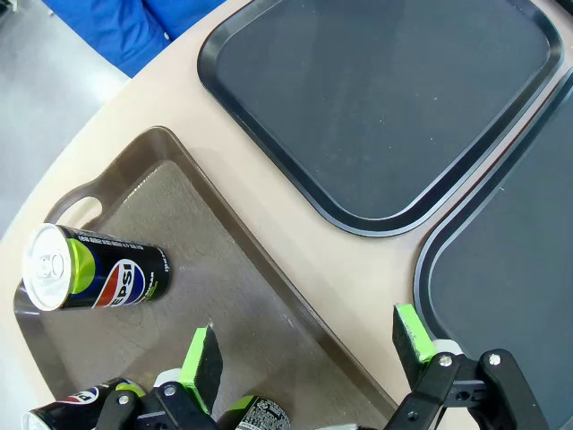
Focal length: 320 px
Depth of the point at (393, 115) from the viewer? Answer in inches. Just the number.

9.6

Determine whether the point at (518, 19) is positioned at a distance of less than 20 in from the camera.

yep

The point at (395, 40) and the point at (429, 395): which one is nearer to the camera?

point at (429, 395)

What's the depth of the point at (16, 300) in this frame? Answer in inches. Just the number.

10.5

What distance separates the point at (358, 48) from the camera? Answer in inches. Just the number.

10.1

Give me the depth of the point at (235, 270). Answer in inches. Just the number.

9.8

